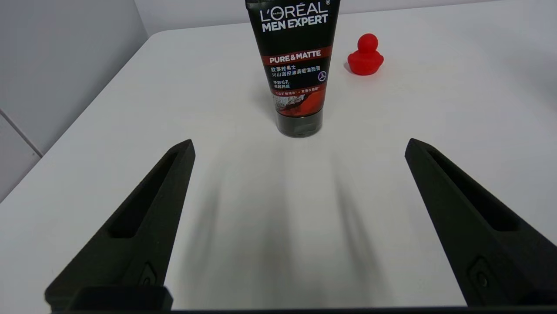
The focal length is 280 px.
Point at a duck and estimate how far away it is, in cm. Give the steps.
Location: (365, 56)
Edge pixels: (356, 74), (377, 39)
Apparent span = √((377 − 356)² + (74 − 39)²) = 41 px
Real span ≈ 5.0 cm
Distance = focal length × real span ÷ apparent span = 280 × 5.0 ÷ 41 = 34.1 cm
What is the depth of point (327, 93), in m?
0.35
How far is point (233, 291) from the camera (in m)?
0.18
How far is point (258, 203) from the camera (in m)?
0.23
